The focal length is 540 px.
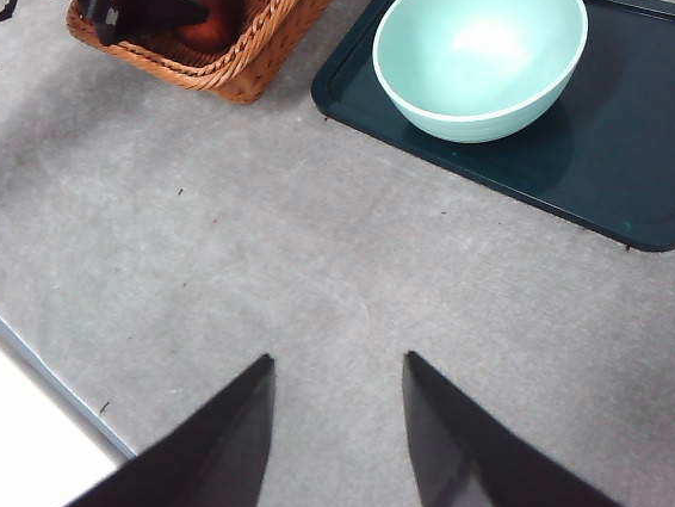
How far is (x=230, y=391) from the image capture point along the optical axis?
10.2cm

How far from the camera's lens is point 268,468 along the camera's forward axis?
307 mm

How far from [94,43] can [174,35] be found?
6.0 centimetres

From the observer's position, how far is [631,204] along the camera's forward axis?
0.303 meters

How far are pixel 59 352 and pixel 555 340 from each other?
1.065ft

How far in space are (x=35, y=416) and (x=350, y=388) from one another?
8.63 inches

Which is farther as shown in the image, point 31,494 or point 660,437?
point 31,494

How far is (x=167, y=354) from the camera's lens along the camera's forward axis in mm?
354

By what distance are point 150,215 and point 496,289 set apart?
25.6 cm

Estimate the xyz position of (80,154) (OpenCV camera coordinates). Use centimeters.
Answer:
(-21.7, -8.4, 45.5)

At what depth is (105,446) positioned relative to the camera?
0.341 metres

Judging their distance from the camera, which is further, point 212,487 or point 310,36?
point 310,36

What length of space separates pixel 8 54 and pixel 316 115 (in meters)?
0.364

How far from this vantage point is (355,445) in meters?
0.298

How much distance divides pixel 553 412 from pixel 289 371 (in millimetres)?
147

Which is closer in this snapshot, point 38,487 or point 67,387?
point 38,487

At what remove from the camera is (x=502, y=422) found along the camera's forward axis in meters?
0.282

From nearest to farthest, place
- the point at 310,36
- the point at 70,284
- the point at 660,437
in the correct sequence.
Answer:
the point at 660,437, the point at 70,284, the point at 310,36

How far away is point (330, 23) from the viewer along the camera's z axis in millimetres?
433

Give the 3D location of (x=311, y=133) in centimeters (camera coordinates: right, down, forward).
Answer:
(-1.9, -8.9, 39.4)

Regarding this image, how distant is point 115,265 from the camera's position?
1.300 feet

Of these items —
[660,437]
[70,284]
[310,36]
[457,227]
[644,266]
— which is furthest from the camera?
[310,36]

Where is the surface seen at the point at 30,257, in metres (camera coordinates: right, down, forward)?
(-0.241, 0.003, 0.424)
